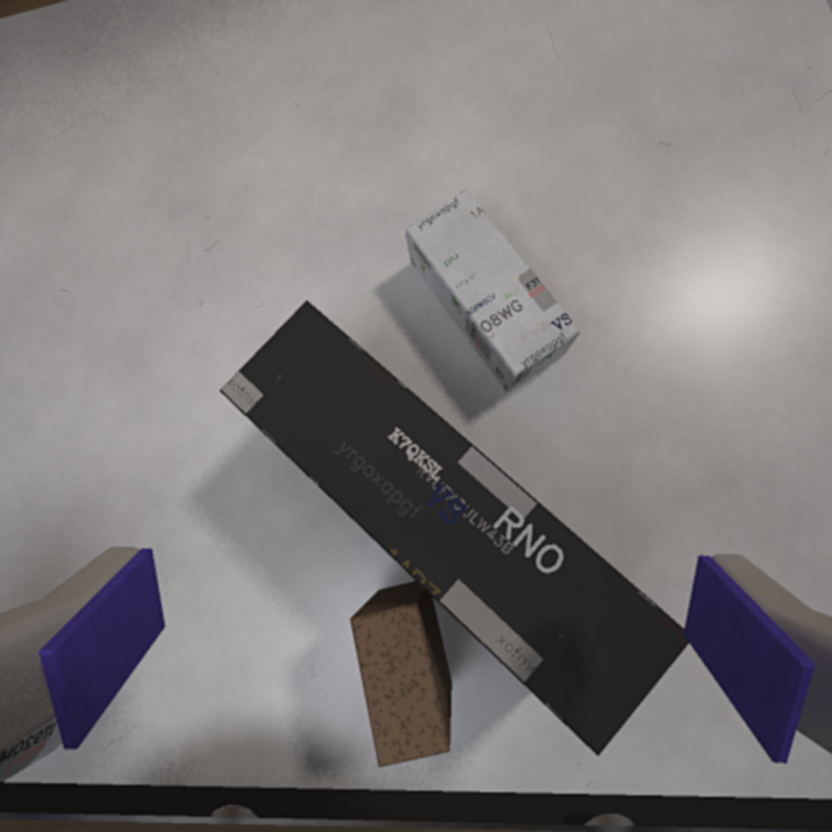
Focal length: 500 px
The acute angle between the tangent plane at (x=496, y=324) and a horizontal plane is 0 deg.
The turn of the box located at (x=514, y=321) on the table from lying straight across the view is 56 deg.
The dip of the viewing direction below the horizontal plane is 78 deg.
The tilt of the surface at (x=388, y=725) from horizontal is 0 deg.
